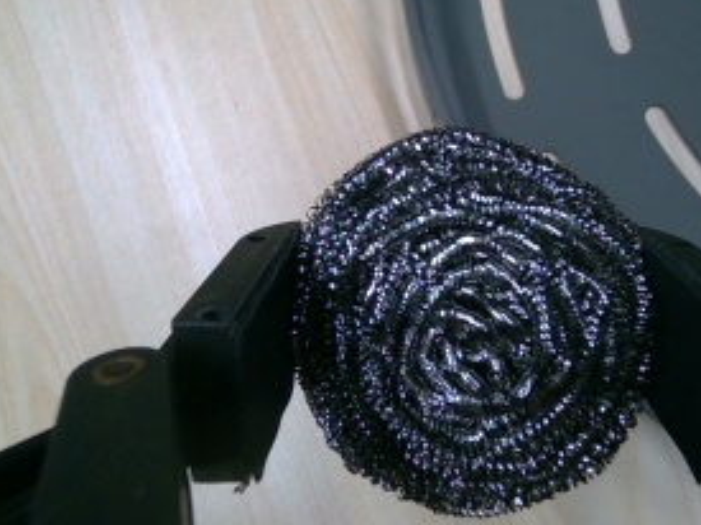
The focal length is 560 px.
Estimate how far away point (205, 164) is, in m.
0.197
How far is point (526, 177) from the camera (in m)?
0.070
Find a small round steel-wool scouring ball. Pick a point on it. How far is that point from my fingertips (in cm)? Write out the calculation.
Where the fingertips would meet: at (448, 251), depth ≈ 11.2 cm
Small round steel-wool scouring ball: at (470, 327), depth ≈ 6.6 cm
Ahead = object depth - fingertip depth = 6.6 - 11.2 = -4.6 cm
Right of the fingertips ≈ -0.1 cm
Down from the fingertips ≈ 0.6 cm
Total distance = sqrt(ahead^2 + right^2 + down^2) = sqrt((-4.6)^2 + (-0.1)^2 + 0.6^2) = 4.6 cm
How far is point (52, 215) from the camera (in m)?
0.198
